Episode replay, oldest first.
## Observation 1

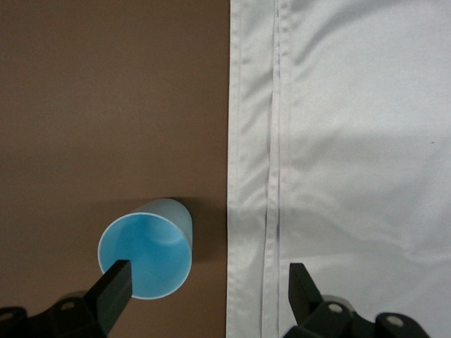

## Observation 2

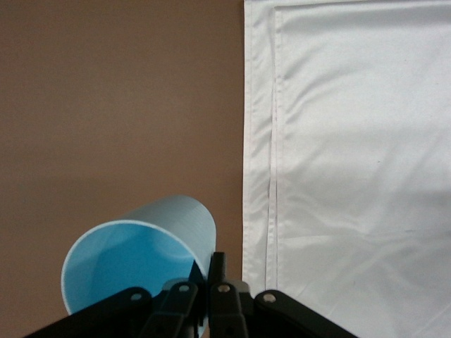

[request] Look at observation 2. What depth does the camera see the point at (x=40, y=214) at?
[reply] Somewhere near 466 millimetres.
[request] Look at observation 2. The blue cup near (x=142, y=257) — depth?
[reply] 202 millimetres.
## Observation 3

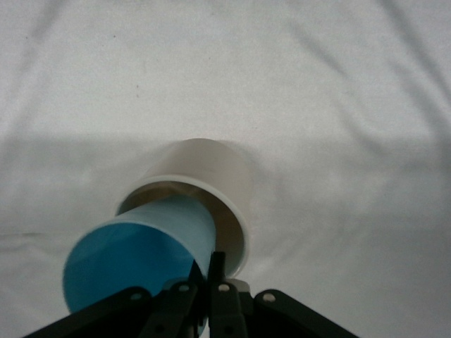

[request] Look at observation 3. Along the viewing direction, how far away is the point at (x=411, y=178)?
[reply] Estimated at 263 millimetres.
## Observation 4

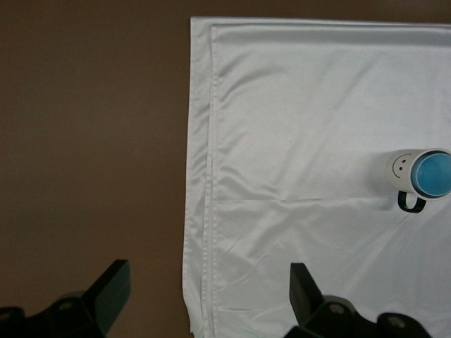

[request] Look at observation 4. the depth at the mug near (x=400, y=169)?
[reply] That's 526 millimetres.
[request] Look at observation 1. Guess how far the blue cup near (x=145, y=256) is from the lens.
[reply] Looks like 279 millimetres.
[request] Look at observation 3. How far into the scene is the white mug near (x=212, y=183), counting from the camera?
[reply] 204 millimetres or so.
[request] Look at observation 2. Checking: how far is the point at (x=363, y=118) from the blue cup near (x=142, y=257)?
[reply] Somewhere around 381 millimetres.
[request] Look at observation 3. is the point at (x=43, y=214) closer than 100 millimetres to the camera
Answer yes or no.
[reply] no
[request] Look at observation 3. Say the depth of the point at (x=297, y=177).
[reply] That's 263 millimetres.
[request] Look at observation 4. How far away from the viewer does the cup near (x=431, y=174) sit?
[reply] I'd estimate 480 millimetres.
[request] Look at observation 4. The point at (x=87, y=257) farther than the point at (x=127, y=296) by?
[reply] By about 452 millimetres.
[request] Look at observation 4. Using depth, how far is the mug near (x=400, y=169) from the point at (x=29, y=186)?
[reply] Roughly 769 millimetres in a straight line.
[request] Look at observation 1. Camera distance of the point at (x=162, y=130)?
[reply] Somewhere near 286 millimetres.
